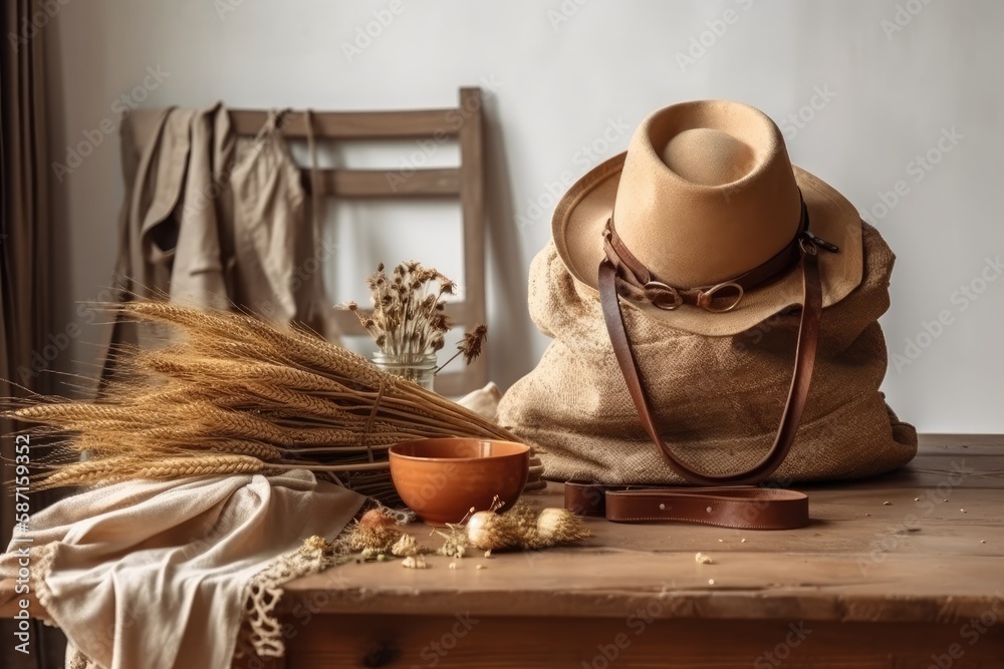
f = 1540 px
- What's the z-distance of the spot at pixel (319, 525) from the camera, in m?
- 1.488 meters
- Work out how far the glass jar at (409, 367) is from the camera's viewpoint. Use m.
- 1.868 meters
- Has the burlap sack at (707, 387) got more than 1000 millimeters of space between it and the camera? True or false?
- true
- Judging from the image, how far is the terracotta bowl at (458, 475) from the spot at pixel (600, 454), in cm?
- 28.6 centimeters
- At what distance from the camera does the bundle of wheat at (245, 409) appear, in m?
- 1.528 meters
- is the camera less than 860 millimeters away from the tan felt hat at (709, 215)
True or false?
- false
